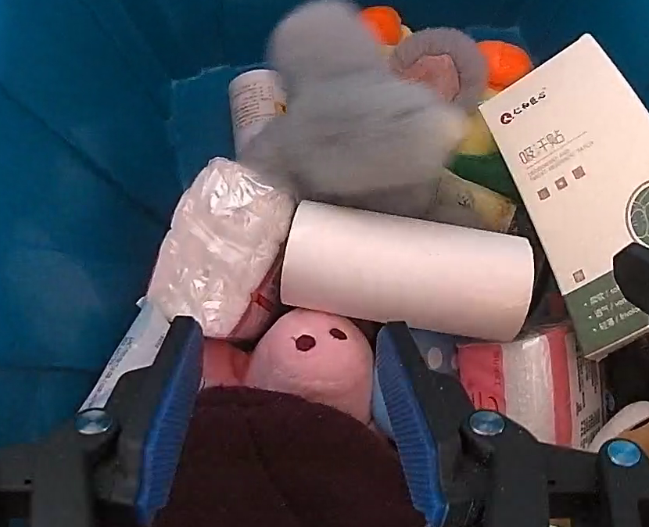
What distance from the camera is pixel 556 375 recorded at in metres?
0.188

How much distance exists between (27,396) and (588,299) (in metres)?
0.214

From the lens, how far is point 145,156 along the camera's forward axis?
27.3cm

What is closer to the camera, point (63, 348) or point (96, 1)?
point (63, 348)

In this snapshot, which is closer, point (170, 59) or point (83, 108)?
point (83, 108)

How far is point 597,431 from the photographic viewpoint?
7.83 inches

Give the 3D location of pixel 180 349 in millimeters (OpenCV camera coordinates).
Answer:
(-31, 19, 101)

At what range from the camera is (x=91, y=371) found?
178 mm

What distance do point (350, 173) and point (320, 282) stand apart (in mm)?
44

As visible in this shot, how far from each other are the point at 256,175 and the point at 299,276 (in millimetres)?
63

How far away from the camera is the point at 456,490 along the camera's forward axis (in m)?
0.073

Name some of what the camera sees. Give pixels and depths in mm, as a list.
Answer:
- blurred grey plush (342, 118): 179 mm
- dark red hat (272, 509): 126 mm
- pink plush (315, 360): 185 mm
- white roll (409, 267): 184 mm

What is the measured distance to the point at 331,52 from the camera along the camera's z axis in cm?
18.6

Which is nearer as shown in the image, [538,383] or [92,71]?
[538,383]

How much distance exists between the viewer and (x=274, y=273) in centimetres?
22.0

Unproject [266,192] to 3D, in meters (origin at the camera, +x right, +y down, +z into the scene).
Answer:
(-0.027, -0.033, 0.220)

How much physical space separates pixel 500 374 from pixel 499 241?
0.058 m

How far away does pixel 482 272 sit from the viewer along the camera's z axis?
7.14 inches
